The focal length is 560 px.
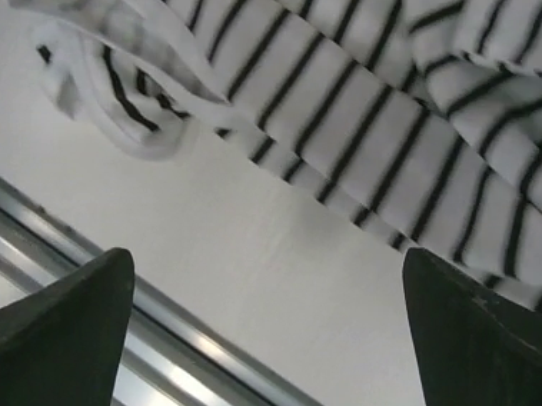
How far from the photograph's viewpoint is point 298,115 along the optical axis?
0.23 m

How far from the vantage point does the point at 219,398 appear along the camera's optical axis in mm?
305

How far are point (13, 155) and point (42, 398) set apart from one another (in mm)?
252

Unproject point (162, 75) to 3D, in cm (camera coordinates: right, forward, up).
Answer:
(-5.1, 26.0, 6.0)

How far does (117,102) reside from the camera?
26.5cm

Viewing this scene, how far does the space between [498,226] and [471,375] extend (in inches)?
4.10

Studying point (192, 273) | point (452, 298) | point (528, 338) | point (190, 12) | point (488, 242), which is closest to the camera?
point (528, 338)

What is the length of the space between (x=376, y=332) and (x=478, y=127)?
0.12 meters

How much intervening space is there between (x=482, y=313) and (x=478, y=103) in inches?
5.31

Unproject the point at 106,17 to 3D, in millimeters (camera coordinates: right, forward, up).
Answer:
(-77, 260, 87)

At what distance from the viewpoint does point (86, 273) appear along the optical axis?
0.405 ft

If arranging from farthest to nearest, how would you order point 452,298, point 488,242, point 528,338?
point 488,242
point 452,298
point 528,338

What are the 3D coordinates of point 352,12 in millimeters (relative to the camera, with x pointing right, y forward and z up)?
(36, 241, 84)

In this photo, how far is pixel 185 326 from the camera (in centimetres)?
30.4

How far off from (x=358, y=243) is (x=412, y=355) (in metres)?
0.06

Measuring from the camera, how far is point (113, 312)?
13.2cm

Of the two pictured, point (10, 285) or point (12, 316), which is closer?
point (12, 316)

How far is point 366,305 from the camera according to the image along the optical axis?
0.28 m

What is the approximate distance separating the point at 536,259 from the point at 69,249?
24.0 cm

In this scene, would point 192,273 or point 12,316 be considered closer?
point 12,316

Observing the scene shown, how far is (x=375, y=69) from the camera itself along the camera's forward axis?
0.802ft

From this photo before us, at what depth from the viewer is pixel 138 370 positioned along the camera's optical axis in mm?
314
